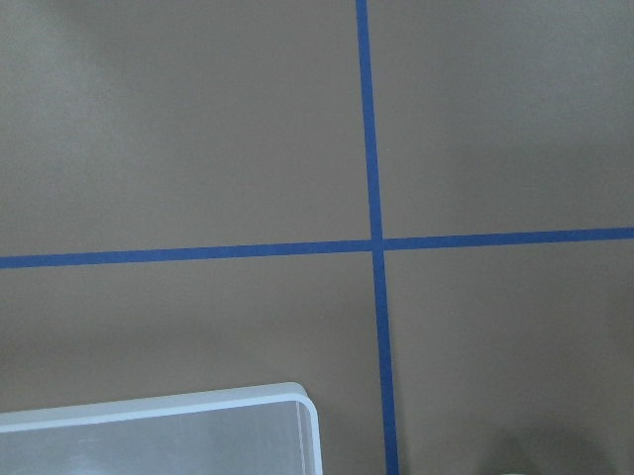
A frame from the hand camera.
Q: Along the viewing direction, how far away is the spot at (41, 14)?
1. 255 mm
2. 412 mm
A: 2
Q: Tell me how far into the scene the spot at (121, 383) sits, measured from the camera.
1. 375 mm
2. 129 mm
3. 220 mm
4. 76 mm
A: 1
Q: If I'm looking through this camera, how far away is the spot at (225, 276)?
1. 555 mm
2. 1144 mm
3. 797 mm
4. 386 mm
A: 4
